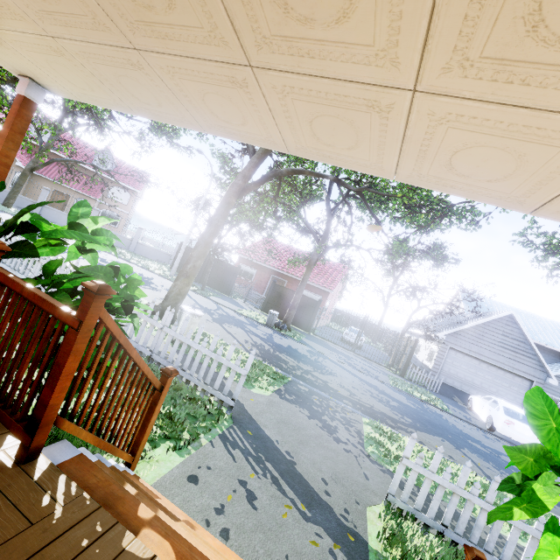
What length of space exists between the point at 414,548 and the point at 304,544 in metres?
1.42

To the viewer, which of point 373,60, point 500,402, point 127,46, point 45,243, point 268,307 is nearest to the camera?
point 373,60

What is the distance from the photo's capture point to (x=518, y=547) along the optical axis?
4.63 meters

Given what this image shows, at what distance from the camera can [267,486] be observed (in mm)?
3541

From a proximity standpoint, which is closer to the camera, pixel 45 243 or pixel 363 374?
pixel 45 243

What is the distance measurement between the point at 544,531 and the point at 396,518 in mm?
2695

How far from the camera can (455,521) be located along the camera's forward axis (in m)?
4.63

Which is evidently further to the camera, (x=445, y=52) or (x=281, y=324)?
(x=281, y=324)

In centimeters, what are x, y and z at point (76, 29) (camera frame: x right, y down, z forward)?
(-155, -191, 213)

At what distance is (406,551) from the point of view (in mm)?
3334

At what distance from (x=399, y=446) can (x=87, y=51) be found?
876 cm

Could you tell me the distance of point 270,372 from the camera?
855 cm

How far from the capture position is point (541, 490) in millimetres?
1821

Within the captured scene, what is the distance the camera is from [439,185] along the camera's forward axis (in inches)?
86.1

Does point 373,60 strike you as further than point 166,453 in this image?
No

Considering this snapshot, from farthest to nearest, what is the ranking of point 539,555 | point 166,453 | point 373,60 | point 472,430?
point 472,430 > point 166,453 > point 539,555 > point 373,60

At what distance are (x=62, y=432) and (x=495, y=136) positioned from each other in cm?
455

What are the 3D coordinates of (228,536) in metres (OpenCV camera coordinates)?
(-0.48, 2.43, 2.65)

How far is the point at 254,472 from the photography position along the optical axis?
3717 millimetres

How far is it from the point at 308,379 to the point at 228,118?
8728mm

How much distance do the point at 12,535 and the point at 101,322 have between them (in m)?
1.08

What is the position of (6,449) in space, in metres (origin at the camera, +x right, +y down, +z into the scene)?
(-1.71, 1.06, 1.75)

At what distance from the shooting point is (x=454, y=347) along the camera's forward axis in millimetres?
19109
